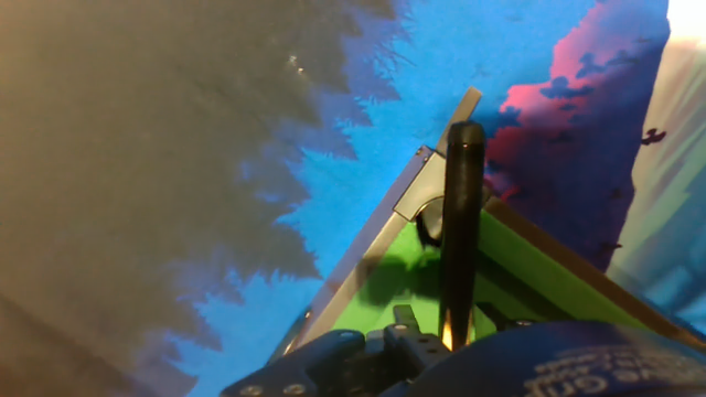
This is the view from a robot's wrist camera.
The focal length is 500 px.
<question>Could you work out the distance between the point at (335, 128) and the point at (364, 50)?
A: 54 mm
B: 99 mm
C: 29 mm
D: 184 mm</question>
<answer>A</answer>
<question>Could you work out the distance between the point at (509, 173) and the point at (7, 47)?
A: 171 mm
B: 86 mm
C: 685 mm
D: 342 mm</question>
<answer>D</answer>
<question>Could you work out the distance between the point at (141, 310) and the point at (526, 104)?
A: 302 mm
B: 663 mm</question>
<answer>A</answer>
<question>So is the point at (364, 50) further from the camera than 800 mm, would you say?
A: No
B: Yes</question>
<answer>A</answer>
